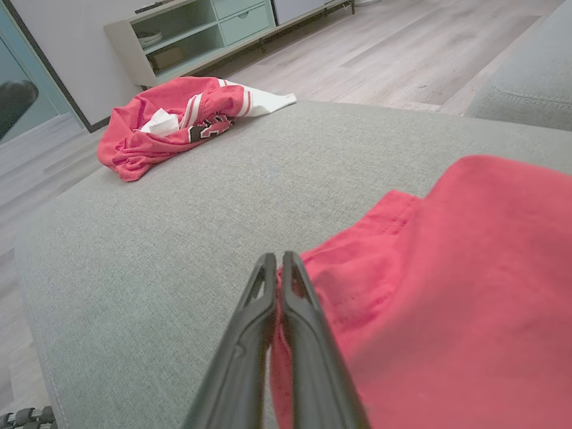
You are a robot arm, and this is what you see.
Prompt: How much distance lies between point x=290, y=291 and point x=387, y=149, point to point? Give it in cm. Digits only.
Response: 25.9

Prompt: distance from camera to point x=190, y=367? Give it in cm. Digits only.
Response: 18.3

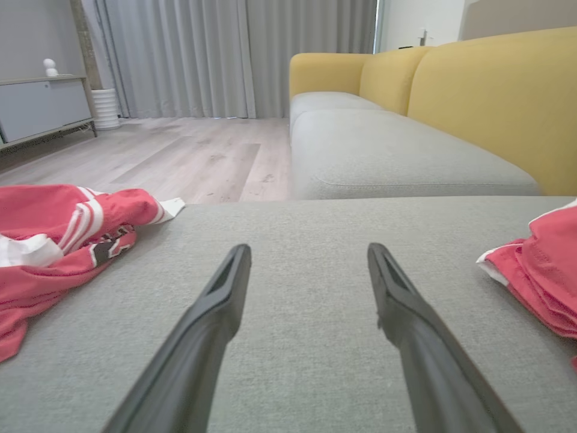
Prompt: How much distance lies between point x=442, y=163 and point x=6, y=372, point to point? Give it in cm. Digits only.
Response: 76.9

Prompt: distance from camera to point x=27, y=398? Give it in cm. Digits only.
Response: 17.8

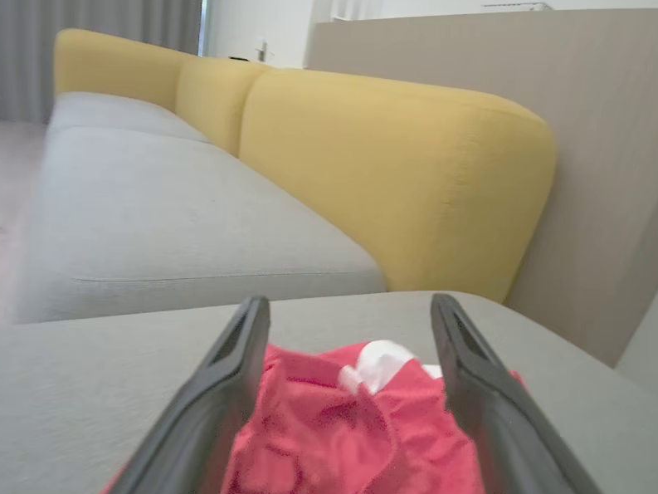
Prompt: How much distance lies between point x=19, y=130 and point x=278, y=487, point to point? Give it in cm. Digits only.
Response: 329.3

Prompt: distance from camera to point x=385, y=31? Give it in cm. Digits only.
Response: 137.8

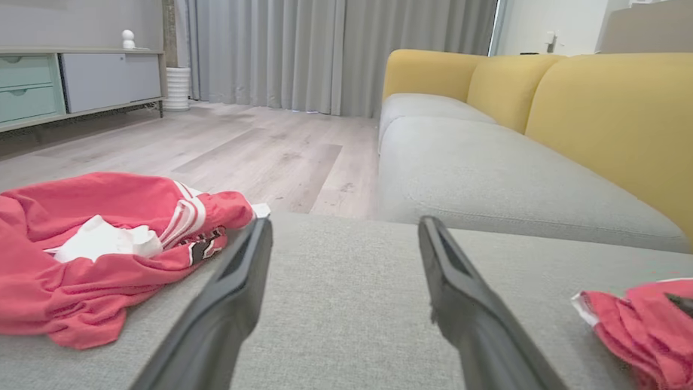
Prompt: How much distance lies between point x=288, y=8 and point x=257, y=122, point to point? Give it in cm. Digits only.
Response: 131.0

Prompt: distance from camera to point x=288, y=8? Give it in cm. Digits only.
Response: 351.1

